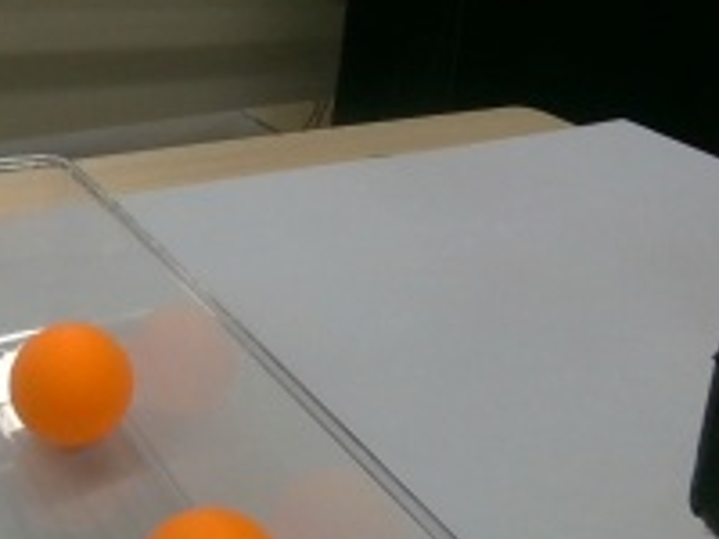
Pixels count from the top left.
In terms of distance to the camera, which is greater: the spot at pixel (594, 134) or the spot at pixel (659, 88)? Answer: Comparing the spot at pixel (594, 134) with the spot at pixel (659, 88), the object at greater depth is the spot at pixel (659, 88).
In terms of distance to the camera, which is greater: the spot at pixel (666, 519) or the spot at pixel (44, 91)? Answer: Comparing the spot at pixel (666, 519) with the spot at pixel (44, 91), the object at greater depth is the spot at pixel (44, 91).
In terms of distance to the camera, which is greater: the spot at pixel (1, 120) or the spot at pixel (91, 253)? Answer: Comparing the spot at pixel (1, 120) with the spot at pixel (91, 253), the object at greater depth is the spot at pixel (1, 120).
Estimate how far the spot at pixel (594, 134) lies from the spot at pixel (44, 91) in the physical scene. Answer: The segment joining the spot at pixel (44, 91) and the spot at pixel (594, 134) has a length of 1.21 m.
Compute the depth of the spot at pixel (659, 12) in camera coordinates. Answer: As far as I can tell, the spot at pixel (659, 12) is 1.21 m from the camera.
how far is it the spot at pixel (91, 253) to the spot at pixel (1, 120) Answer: The direct distance between the spot at pixel (91, 253) and the spot at pixel (1, 120) works out to 1.40 m.
